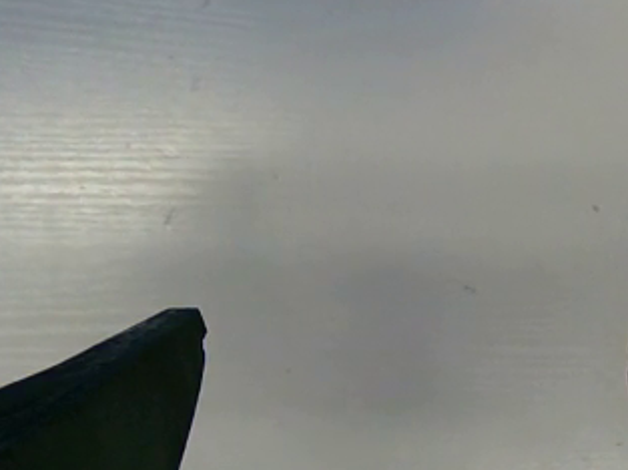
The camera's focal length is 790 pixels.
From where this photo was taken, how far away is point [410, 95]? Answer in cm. 37.1 centimetres
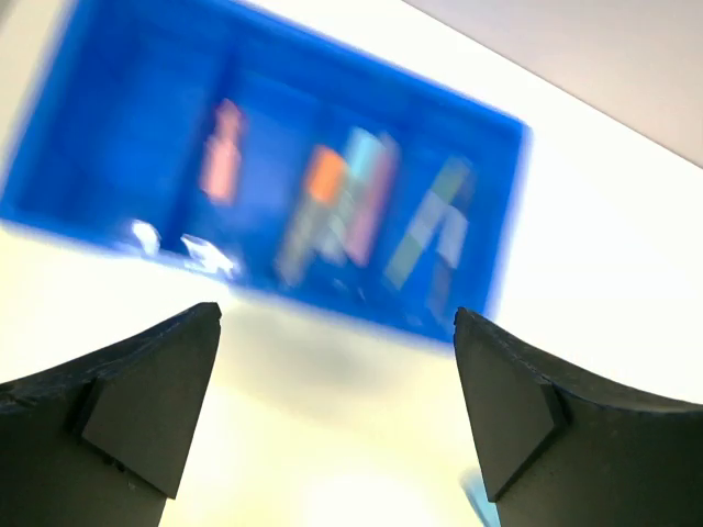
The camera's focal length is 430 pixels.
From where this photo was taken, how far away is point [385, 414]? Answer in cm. 40.0 centimetres
